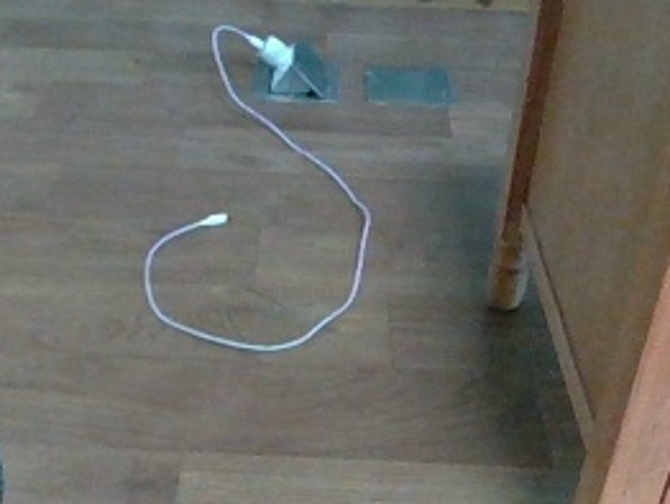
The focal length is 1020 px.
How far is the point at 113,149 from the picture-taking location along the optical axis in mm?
1245

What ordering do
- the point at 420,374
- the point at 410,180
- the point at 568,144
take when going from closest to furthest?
1. the point at 568,144
2. the point at 420,374
3. the point at 410,180

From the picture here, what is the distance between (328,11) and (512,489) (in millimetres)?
1008

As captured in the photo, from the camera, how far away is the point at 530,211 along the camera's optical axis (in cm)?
92.8

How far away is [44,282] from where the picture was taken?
1017 mm

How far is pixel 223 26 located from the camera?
156.7 cm

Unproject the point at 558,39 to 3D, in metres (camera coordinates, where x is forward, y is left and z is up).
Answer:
(0.817, -0.178, 0.169)

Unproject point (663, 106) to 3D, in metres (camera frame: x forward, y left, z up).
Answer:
(0.533, -0.170, 0.076)

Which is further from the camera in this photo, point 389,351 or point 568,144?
point 389,351

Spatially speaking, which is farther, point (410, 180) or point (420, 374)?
point (410, 180)

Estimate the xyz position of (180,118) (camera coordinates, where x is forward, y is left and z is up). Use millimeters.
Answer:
(1317, 202, 173)

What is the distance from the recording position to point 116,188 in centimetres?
117.2

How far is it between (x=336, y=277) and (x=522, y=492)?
1.046 ft

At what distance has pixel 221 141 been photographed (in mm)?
1272

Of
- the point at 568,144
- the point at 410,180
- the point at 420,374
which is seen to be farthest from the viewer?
the point at 410,180

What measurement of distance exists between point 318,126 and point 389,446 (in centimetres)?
56.4

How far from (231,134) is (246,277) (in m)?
0.31

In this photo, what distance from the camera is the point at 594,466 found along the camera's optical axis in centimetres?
64.1

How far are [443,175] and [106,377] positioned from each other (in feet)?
1.67

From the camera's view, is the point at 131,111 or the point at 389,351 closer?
the point at 389,351

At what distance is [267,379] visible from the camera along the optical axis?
923 millimetres

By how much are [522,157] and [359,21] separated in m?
0.76

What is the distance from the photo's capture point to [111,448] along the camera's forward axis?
842 mm
